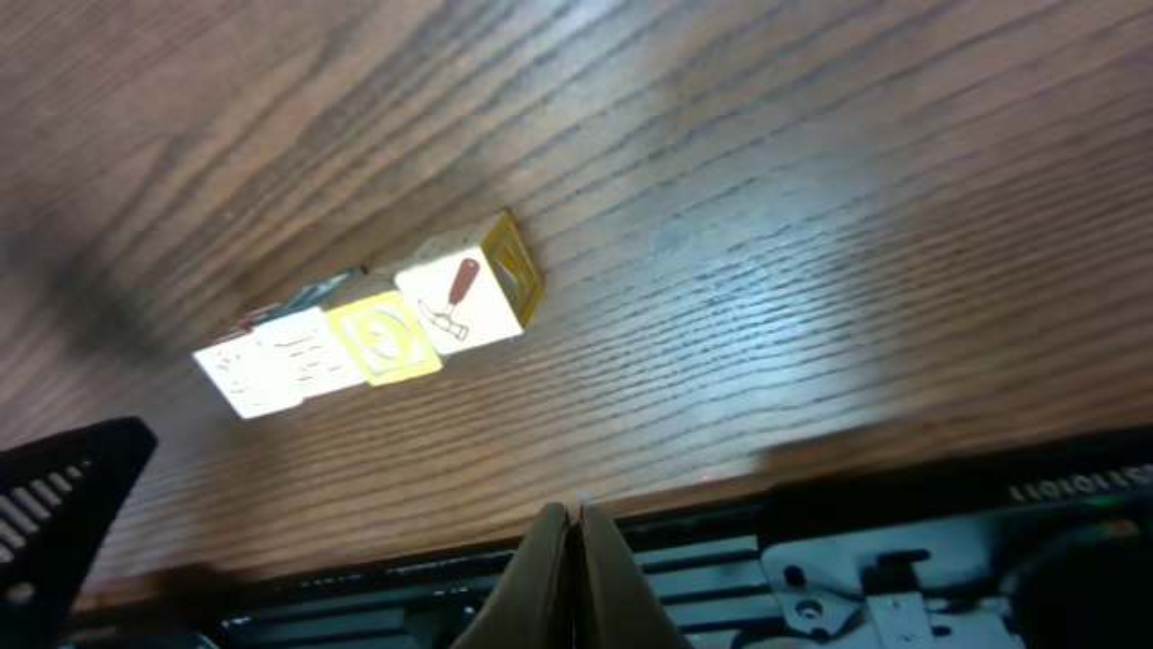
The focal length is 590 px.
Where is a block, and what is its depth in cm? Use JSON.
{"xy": [471, 282], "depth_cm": 16.7}
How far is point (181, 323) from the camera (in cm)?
23.8
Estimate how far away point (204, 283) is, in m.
0.225
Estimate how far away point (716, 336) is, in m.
0.194
